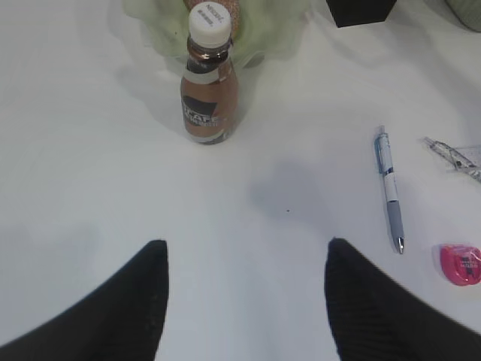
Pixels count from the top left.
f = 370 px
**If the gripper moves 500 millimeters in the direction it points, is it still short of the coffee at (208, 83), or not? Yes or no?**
No

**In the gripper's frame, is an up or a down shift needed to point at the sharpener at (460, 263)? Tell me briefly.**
It's down.

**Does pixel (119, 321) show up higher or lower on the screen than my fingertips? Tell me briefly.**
In the photo, pixel (119, 321) appears lower than the fingertips.

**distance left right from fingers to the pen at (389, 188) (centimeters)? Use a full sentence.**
With respect to the gripper tips, the lateral displacement of the pen at (389, 188) is 15.9 centimeters right.

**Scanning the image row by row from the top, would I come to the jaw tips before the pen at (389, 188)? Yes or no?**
No.

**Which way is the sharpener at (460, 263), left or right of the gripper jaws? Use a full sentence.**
In this image, the sharpener at (460, 263) sits on the gripper's right.

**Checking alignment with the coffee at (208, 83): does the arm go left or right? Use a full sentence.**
Relative to the end effector, the coffee at (208, 83) falls on the left.

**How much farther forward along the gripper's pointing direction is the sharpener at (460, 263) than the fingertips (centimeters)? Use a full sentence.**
The fingertips would draw even with the sharpener at (460, 263) after a forward move of 21.3 centimeters.

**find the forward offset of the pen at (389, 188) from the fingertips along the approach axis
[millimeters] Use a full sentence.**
The gripper's remaining advance to be level with the pen at (389, 188) is 273 millimeters.

